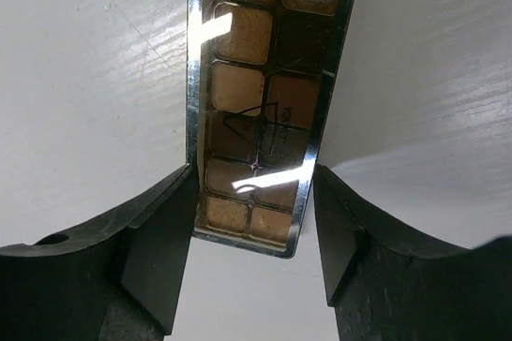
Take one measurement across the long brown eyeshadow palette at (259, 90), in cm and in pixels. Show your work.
True span ≈ 5.0 cm
Endpoints: (188, 80), (328, 101)
Span in pixels = √((328 − 188)² + (101 − 80)²) = 142 px
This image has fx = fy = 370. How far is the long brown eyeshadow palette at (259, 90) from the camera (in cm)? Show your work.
Depth = focal length × true span ÷ span in pixels = 370 × 5.0 ÷ 142 = 13.0 cm
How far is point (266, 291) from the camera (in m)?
0.20
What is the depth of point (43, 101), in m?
0.16
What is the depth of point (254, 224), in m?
0.16
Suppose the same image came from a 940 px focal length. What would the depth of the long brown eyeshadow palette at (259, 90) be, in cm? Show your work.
Depth = focal length × true span ÷ span in pixels = 940 × 5.0 ÷ 142 = 33.1 cm
